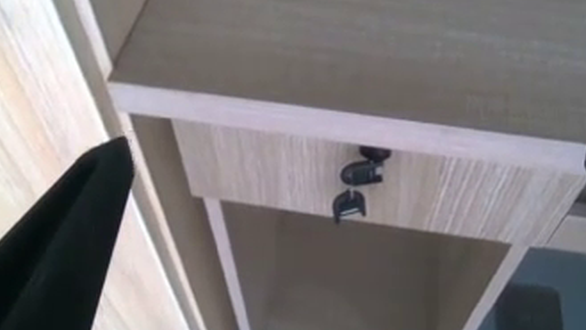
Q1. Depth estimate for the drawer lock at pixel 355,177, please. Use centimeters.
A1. 40.0 centimeters.

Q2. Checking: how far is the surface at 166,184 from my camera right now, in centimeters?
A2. Close to 51.0 centimeters.

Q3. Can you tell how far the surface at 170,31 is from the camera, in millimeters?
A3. Roughly 409 millimeters from the viewpoint.

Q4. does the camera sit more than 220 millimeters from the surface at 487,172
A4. Yep.

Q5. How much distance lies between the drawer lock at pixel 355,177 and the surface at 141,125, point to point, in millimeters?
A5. It's about 163 millimeters.

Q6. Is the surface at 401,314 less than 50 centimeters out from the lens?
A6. Nope.

